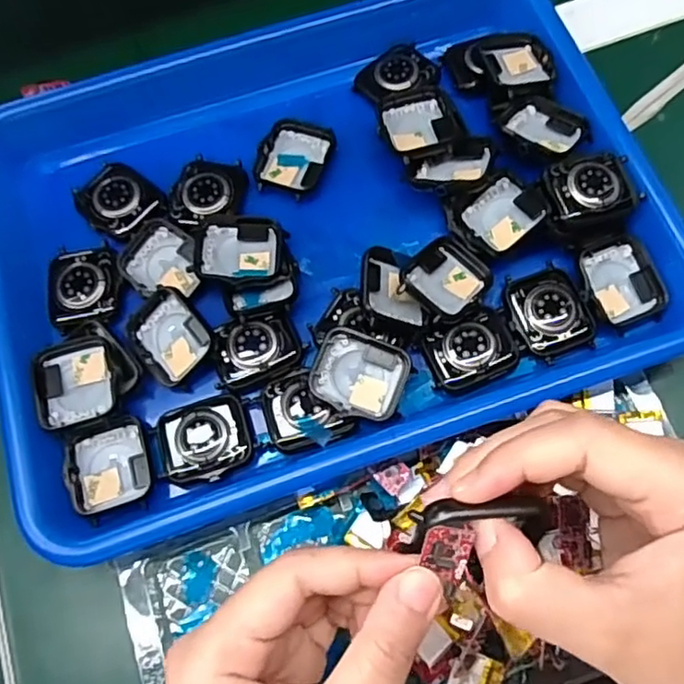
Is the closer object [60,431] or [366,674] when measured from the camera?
[366,674]

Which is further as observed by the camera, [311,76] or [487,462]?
[311,76]

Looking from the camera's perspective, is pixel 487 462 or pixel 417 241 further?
pixel 417 241

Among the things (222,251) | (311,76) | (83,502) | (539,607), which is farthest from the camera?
(311,76)

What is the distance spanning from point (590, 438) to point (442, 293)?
0.457ft

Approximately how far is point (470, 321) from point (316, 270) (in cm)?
8.2

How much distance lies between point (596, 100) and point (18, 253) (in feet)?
1.02

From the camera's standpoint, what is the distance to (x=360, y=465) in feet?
0.95

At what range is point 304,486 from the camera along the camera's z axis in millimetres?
290

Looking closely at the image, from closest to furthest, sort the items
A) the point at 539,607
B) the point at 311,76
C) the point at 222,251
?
the point at 539,607, the point at 222,251, the point at 311,76

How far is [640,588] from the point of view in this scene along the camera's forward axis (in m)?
0.18

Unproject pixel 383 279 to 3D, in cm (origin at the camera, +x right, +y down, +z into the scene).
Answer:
(2.0, -3.1, 31.1)

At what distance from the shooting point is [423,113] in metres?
0.34

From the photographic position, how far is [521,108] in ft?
1.12

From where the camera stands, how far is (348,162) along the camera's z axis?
0.35 metres

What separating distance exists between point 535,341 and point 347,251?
105 mm

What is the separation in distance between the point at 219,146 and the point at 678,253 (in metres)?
0.25

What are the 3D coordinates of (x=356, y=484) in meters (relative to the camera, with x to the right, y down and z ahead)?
(0.007, 0.066, 0.293)

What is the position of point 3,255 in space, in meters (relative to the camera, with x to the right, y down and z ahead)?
(-0.169, -0.043, 0.323)

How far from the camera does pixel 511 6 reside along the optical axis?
1.201 ft

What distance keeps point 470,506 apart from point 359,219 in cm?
18.7

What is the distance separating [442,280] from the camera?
12.33 inches

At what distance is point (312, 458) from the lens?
0.29 meters
